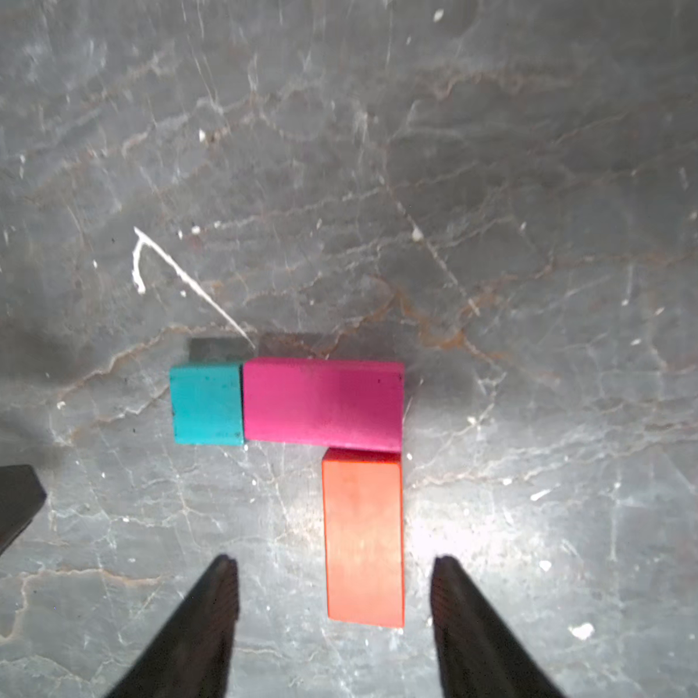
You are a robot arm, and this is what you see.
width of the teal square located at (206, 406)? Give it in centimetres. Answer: 2.9 centimetres.
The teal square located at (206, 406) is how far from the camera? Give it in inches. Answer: 6.0 inches.
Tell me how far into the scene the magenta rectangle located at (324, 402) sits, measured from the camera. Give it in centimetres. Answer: 14.3 centimetres.
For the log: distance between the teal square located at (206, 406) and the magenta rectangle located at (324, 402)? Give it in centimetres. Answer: 4.7 centimetres.
